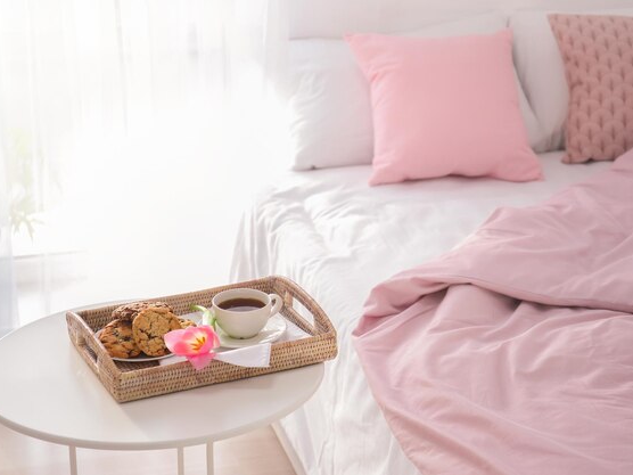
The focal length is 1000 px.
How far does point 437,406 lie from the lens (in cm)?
140

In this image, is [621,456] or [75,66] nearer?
[621,456]

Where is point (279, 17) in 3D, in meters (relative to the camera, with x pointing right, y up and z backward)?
(-0.10, 0.58, -2.65)

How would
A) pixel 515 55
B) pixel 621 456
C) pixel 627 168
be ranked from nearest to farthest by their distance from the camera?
pixel 621 456
pixel 627 168
pixel 515 55

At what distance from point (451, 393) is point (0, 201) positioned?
1501 millimetres

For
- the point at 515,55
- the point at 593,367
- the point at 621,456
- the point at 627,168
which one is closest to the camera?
the point at 621,456

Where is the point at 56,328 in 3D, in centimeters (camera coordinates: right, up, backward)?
(-43, -15, -165)

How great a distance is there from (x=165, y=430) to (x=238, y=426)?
10cm

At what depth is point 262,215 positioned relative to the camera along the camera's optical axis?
2.39 m

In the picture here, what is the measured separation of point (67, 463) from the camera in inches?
87.8

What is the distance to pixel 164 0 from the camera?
8.44 ft

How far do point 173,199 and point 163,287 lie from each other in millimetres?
252

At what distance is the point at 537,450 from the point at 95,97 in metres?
1.72

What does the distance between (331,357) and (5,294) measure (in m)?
1.31

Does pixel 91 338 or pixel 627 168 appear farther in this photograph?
pixel 627 168

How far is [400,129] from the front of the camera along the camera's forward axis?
2.43m

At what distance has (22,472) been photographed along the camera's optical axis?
220 cm

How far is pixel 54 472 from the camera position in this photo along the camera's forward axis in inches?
86.5

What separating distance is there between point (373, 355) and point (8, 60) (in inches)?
53.8

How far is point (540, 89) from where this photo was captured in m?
2.67

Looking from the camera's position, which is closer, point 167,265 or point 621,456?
point 621,456

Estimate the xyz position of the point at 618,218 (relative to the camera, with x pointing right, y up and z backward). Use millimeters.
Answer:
(599, 38, -1995)

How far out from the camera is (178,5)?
259 centimetres
